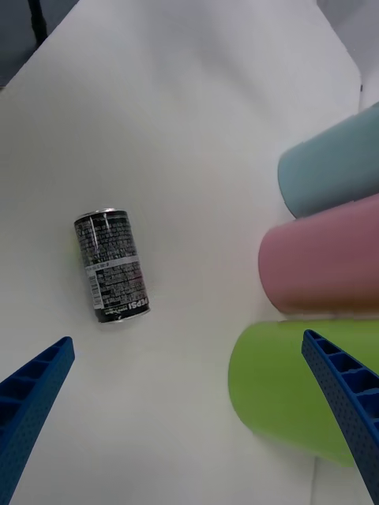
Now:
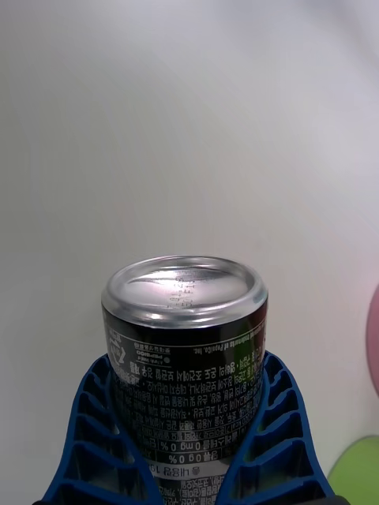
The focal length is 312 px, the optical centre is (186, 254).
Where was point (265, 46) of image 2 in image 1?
[185, 90]
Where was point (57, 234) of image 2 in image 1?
[79, 199]
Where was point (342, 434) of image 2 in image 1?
[248, 318]
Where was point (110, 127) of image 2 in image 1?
[100, 144]
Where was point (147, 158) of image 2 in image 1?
[121, 159]
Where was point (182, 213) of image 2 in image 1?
[142, 189]
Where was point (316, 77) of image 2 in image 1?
[219, 107]
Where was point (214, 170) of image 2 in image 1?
[158, 165]
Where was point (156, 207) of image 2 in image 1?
[128, 186]
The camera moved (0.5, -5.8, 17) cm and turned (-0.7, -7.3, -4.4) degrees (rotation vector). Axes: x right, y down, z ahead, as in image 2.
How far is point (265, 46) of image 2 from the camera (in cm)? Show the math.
In image 1: (185, 90)
Lens distortion: too large to triangulate
Depth by eye: about 26.6 cm
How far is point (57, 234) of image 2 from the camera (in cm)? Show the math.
In image 1: (79, 199)
Lens distortion: small
With the camera's turn undone = (79, 199) rotated by (0.7, 7.3, 4.4) degrees = (126, 191)
Shift in x = 126 - 57 = 69 px
Pixels from centre = 126 - 186 = -60 px
Depth = (focal length * move right - pixels from centre * move ahead) / shift = (312 * 0.5 - (-60) * 17) / 69 = (156 - (-1020)) / 69 = 1176 / 69 = 17.0 cm
